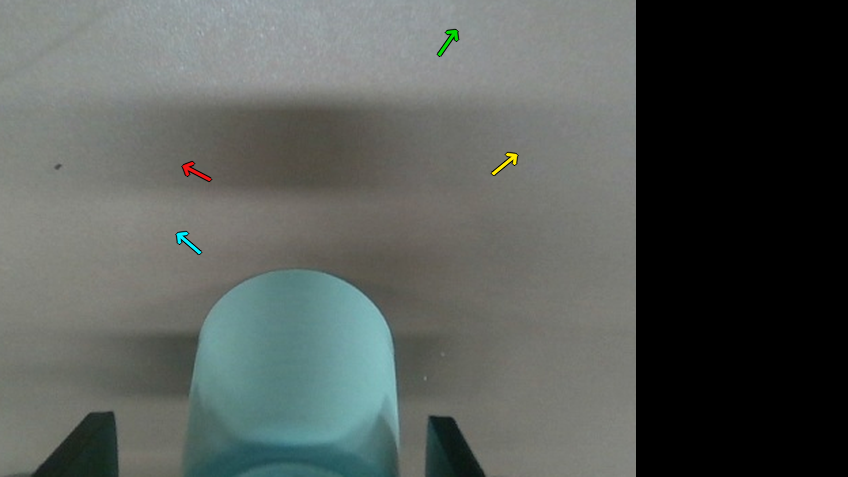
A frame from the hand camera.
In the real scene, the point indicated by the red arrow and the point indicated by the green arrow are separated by 10.0cm, point to point.
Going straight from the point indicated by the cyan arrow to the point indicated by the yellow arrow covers 12.1cm.
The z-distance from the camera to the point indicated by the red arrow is 18.0cm.
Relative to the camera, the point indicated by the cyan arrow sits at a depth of 18.7cm.
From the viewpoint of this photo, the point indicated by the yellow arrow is 18.2cm away.
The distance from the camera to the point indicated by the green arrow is 16.9cm.
